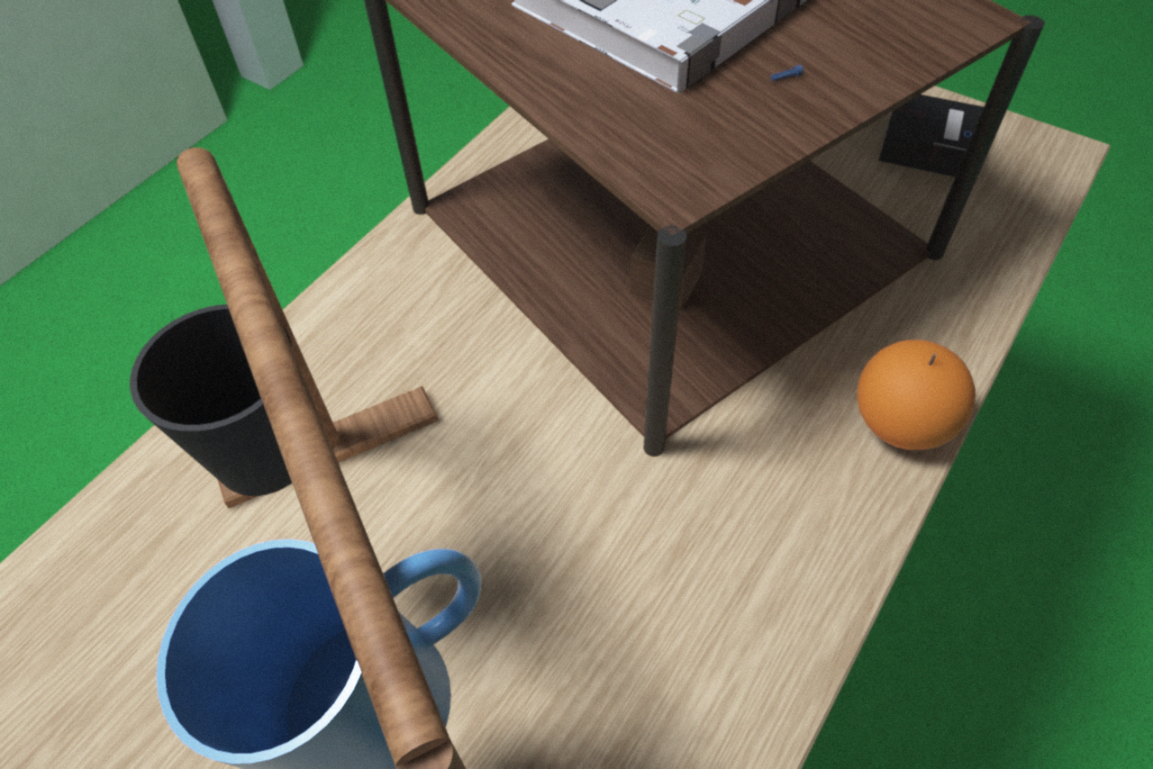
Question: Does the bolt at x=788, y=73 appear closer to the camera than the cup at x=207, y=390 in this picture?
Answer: Nope.

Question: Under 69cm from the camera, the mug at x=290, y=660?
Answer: Yep.

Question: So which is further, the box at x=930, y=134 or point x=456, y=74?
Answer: Point x=456, y=74.

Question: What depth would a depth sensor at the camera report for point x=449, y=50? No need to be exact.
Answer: 59cm.

